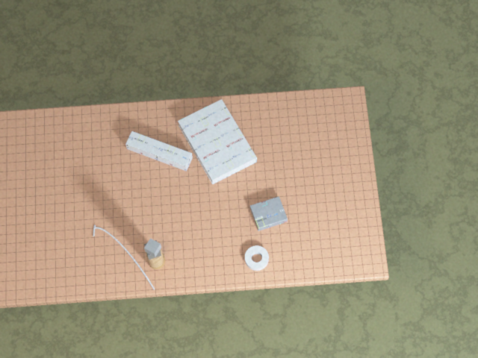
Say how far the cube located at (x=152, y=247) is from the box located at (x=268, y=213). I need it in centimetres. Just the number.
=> 38
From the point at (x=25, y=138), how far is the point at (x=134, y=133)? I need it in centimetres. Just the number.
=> 33
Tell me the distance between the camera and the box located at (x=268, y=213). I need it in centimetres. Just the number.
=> 317
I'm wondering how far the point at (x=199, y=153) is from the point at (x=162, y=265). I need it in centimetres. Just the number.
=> 35
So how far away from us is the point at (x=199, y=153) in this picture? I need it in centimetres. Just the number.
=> 323
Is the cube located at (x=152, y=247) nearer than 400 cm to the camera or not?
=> Yes.
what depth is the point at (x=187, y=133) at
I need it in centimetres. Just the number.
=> 326
